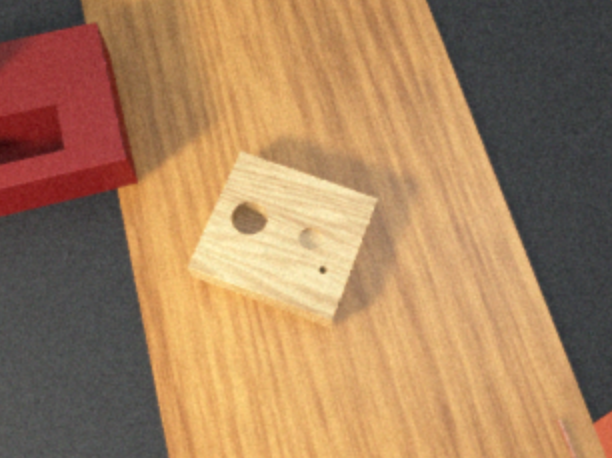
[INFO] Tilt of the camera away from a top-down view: 22°
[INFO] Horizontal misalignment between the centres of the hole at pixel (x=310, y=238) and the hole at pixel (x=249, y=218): 1.4 inches
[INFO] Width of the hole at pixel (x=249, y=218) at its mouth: 0.8 inches
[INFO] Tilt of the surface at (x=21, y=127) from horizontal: 90°
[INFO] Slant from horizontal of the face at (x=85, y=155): 1°
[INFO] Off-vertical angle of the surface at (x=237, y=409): 90°
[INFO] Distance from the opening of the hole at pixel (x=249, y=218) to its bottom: 0.5 inches
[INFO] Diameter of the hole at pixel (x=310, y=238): 0.5 inches
